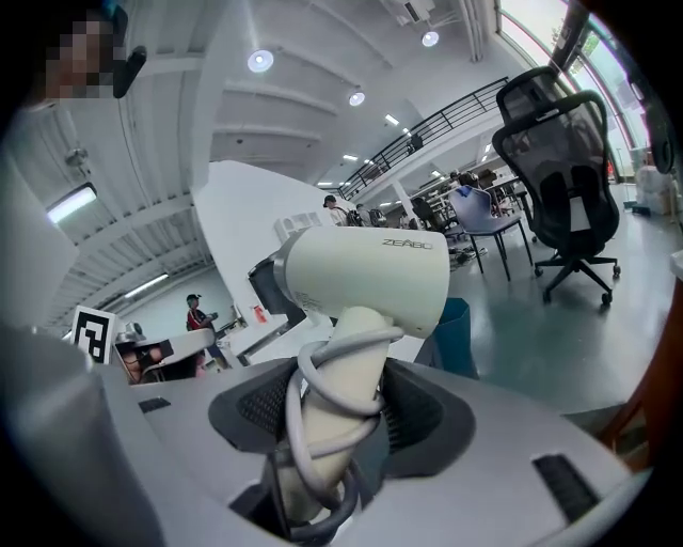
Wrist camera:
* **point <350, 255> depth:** 101 mm
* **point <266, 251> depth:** 2196 mm
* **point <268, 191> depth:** 2680 mm
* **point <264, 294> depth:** 1633 mm
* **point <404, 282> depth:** 91 mm
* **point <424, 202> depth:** 2747 mm
